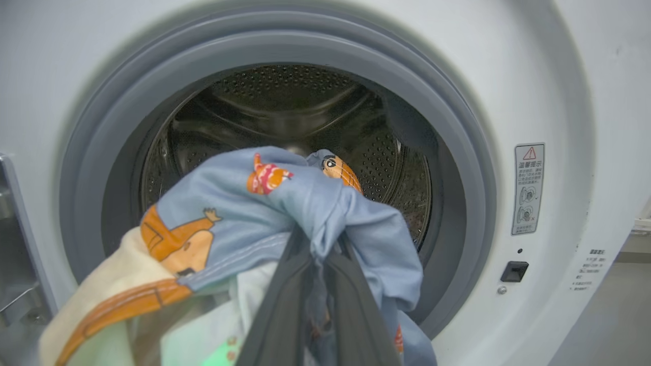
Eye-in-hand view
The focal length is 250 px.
From the viewpoint, the grey gasket seen at column 468, row 178 is farther than the surface at column 87, row 139 by approximately 1.6 in.
Measured point to point, the surface at column 461, row 320 and the grey gasket seen at column 468, row 178 are 5.8 in apart.
In this image, the depth of the surface at column 527, row 106 is roughly 6.6 in.
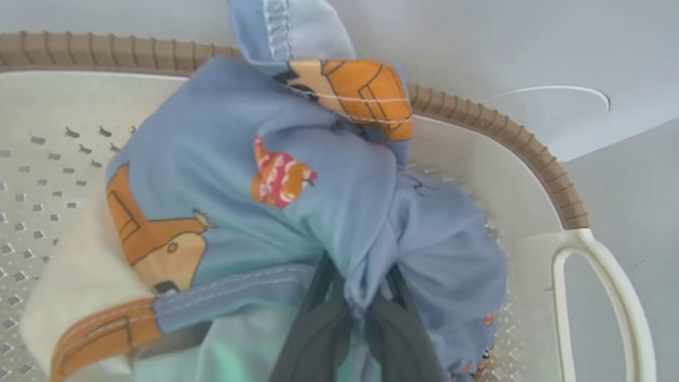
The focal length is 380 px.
From the viewpoint, the surface at column 651, row 101 is farther than the surface at column 79, row 148 by approximately 2.5 in.
Measured point to point, the surface at column 79, row 148 and the surface at column 100, row 14 are 2.0 in apart.
In this image, the depth of the surface at column 638, row 106 is roughly 8.9 in.
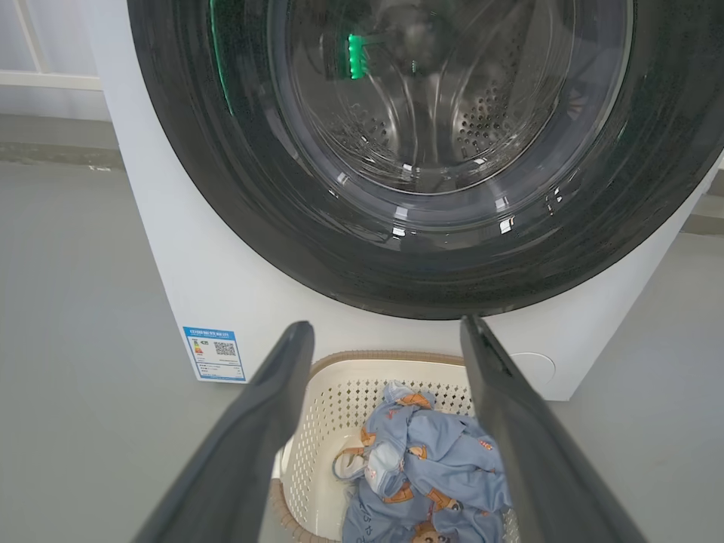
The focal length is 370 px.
Measured point to point, the surface at column 397, row 22 and the washing machine seen at column 164, row 249 are 12.9 in apart.
In this image, the depth of the washing machine seen at column 164, row 249 is roughly 16.6 in.
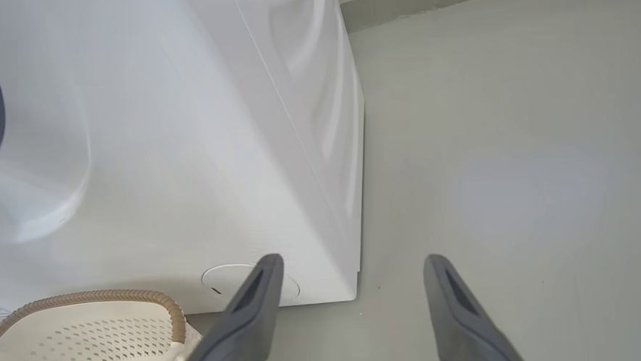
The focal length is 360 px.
Measured point to point, the surface at column 146, row 29 and the surface at column 300, row 178 are 5.6 in apart.
In this image, the depth of the surface at column 271, row 11 is roughly 10.9 in.
